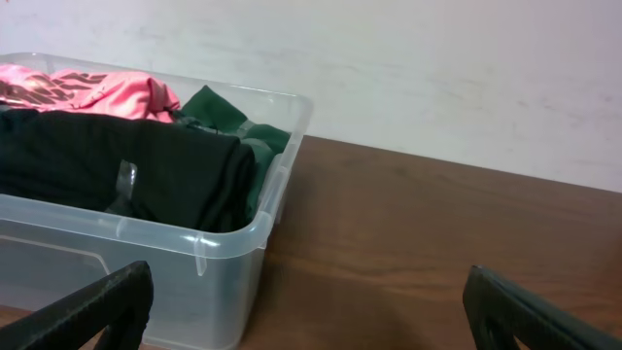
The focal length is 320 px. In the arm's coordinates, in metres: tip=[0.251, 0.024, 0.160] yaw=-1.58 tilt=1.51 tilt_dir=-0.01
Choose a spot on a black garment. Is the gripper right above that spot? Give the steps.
Black garment: pixel (65, 149)
Going straight down, the gripper lands: below the image
Offset right in the image ≈ -0.178 m
Offset up in the image ≈ 0.142 m
Image right, in the arm's axes = (cos(yaw), sin(yaw)) = (cos(-1.58), sin(-1.58)) = (-0.009, -1.000)
Image up, in the arm's axes = (-sin(yaw), cos(yaw)) = (1.000, -0.009)
Move = offset right × image right + offset up × image up = -0.178 × (-0.009, -1.000) + 0.142 × (1.000, -0.009) = (0.144, 0.177) m
Goal = tip + move = (0.251, 0.024) + (0.144, 0.177) = (0.395, 0.201) m
Distance to move = √(0.144² + 0.177²) = 0.228 m
Lined up (within 0.02 m)? 0.228 ≥ 0.02, so no
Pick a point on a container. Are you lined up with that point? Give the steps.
Container: pixel (68, 244)
Going straight down, the gripper lands: below the image
Offset right in the image ≈ -0.142 m
Offset up in the image ≈ 0.079 m
Image right, in the arm's axes = (cos(yaw), sin(yaw)) = (cos(-1.58), sin(-1.58)) = (-0.009, -1.000)
Image up, in the arm's axes = (-sin(yaw), cos(yaw)) = (1.000, -0.009)
Move = offset right × image right + offset up × image up = -0.142 × (-0.009, -1.000) + 0.079 × (1.000, -0.009) = (0.080, 0.141) m
Goal = tip + move = (0.251, 0.024) + (0.080, 0.141) = (0.331, 0.165) m
Distance to move = √(0.080² + 0.141²) = 0.162 m
Lined up (within 0.02 m)? 0.162 ≥ 0.02, so no
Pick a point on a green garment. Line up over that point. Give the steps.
Green garment: pixel (208, 107)
Going straight down, the gripper lands: below the image
Offset right in the image ≈ -0.113 m
Offset up in the image ≈ 0.281 m
Image right, in the arm's axes = (cos(yaw), sin(yaw)) = (cos(-1.58), sin(-1.58)) = (-0.009, -1.000)
Image up, in the arm's axes = (-sin(yaw), cos(yaw)) = (1.000, -0.009)
Move = offset right × image right + offset up × image up = -0.113 × (-0.009, -1.000) + 0.281 × (1.000, -0.009) = (0.282, 0.110) m
Goal = tip + move = (0.251, 0.024) + (0.282, 0.110) = (0.533, 0.134) m
Distance to move = √(0.282² + 0.110²) = 0.303 m
Lined up already (within 0.02 m)? 0.303 ≥ 0.02, so no
